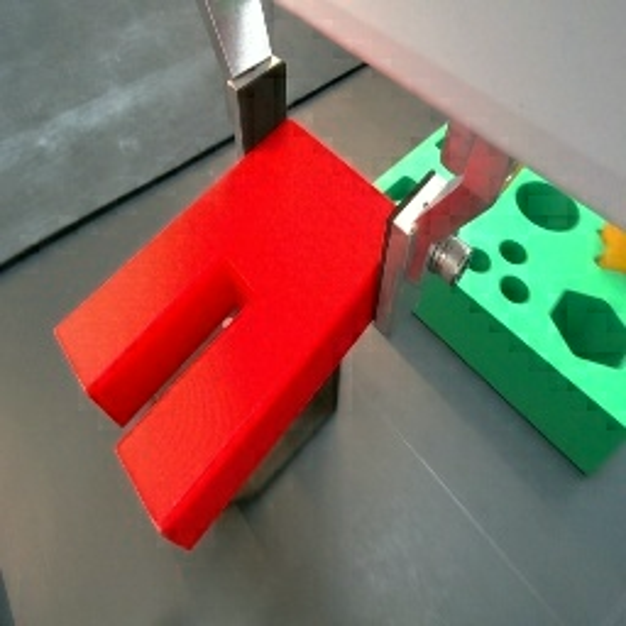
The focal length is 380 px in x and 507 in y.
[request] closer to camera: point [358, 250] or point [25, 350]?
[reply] I'd say point [358, 250].
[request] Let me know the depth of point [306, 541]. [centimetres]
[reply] Its depth is about 24.6 cm.
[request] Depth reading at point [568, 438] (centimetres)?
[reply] I'd estimate 26.3 cm.
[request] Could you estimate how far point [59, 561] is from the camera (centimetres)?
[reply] Point [59, 561] sits about 24.0 cm away.
